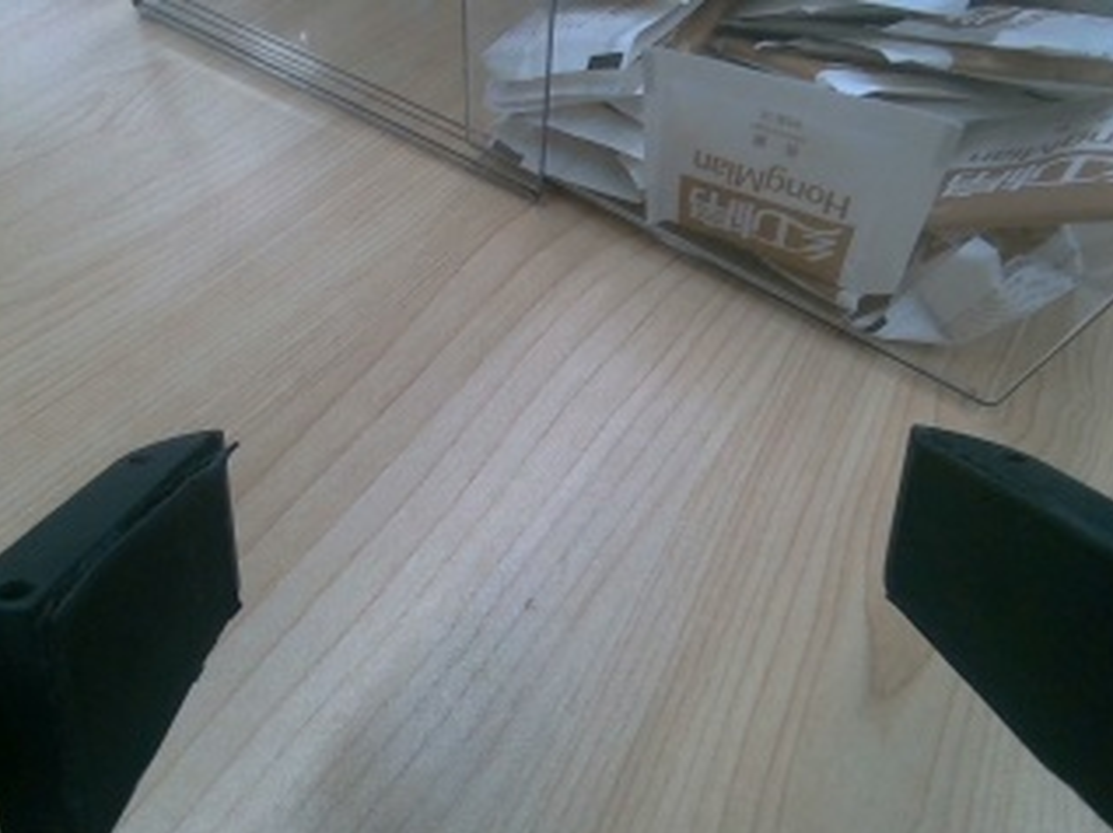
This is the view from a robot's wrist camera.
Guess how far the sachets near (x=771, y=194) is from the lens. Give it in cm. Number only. 18
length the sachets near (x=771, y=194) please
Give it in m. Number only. 0.06
